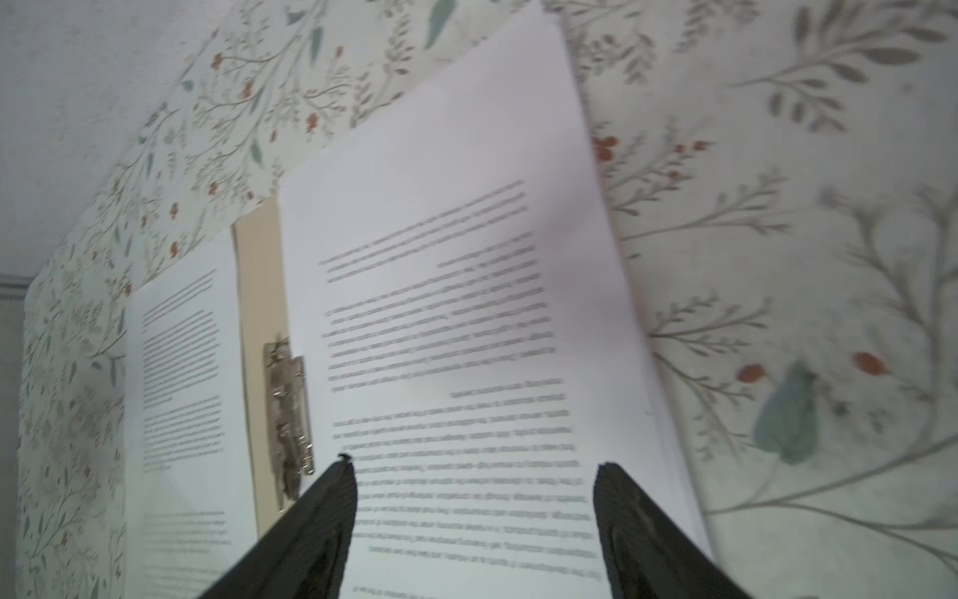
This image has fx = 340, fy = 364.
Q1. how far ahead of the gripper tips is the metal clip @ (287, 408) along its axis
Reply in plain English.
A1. The approach depth from the fingertips to the metal clip @ (287, 408) is about 11.1 cm.

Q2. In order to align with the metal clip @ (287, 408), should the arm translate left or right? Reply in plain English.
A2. Horizontally, the metal clip @ (287, 408) is offset from the gripper to the left.

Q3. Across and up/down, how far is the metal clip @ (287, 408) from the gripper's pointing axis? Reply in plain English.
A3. Aligning the claw with the metal clip @ (287, 408) in gripper coordinates takes 12.7 cm left and 8.3 cm down.

